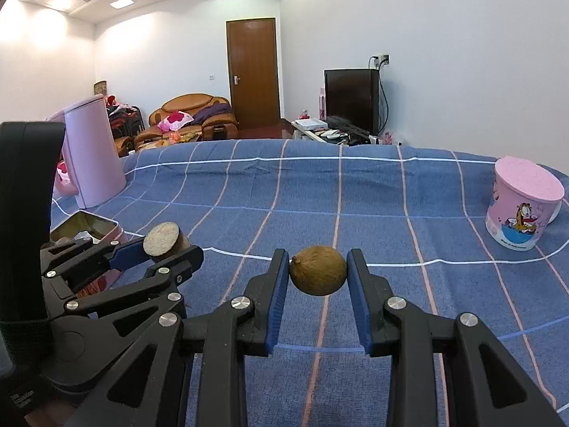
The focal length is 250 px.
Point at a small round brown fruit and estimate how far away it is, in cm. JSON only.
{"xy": [318, 269], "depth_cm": 10.8}
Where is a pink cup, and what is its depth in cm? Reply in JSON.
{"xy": [517, 210], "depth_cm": 19.8}
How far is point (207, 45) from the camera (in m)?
3.268
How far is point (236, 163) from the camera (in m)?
0.370
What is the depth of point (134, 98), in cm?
310.0
